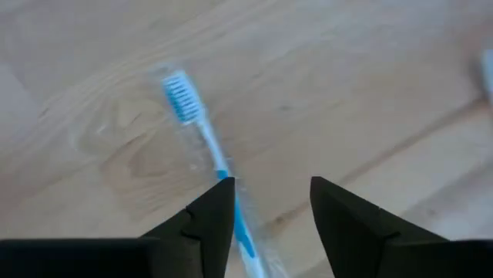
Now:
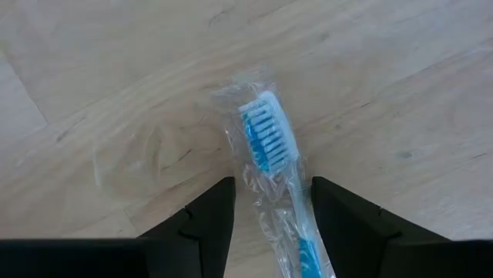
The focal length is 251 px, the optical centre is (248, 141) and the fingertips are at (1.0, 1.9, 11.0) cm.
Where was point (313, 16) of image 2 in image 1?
[212, 22]
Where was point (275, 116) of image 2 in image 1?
[185, 84]
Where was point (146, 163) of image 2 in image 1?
[109, 127]
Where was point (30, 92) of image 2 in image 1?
[21, 81]
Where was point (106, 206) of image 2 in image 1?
[80, 161]
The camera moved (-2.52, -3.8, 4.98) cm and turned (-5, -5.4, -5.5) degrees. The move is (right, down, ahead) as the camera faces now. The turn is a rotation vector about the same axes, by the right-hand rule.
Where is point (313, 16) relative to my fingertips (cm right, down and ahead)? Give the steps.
In image 1: (212, 22)
Lens distortion: small
With the camera's turn undone = (212, 22) rotated by (5, 5.4, 5.5) degrees = (248, -7)
Parallax in x = 248 - 313 = -65 px
Pixels from centre = 248 - 248 = 0 px
Depth = (focal length * move right - pixels from centre * move ahead) / parallax = (251 * (-2.52) - 0 * 4.98) / (-65) = (-632.52 - 0) / (-65) = -632.52 / (-65) = 9.7 cm
Right of the camera = (x - centre x) * depth / focal length = (313 - 248) * 9.7 / 251 = 2.5 cm
Down from the camera = (y - centre y) * depth / focal length = (16 - 141) * 9.7 / 251 = -4.8 cm
From the fingertips = (right, down, depth) - fingertips = (2.5, -4.8, 9.7) - (1.0, 1.9, 11.0) = (1.5, -6.7, -1.3) cm
Between the fingers? no
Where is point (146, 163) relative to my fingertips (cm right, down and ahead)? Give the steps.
In image 1: (109, 127)
Lens distortion: small
With the camera's turn undone = (109, 127) rotated by (5, 5.4, 5.5) degrees = (140, 94)
Parallax in y = 94 - 163 = -69 px
Pixels from centre = 94 - 141 = -47 px
Depth = (focal length * move down - pixels from centre * move ahead) / parallax = (251 * (-3.8) - (-47) * 4.98) / (-69) = (-953.8 - (-234.06)) / (-69) = -719.74 / (-69) = 10.4 cm
Right of the camera = (x - centre x) * depth / focal length = (146 - 248) * 10.4 / 251 = -4.2 cm
Down from the camera = (y - centre y) * depth / focal length = (163 - 141) * 10.4 / 251 = 0.9 cm
From the fingertips = (right, down, depth) - fingertips = (-4.2, 0.9, 10.4) - (1.0, 1.9, 11.0) = (-5.2, -1.0, -0.6) cm
Between the fingers? no
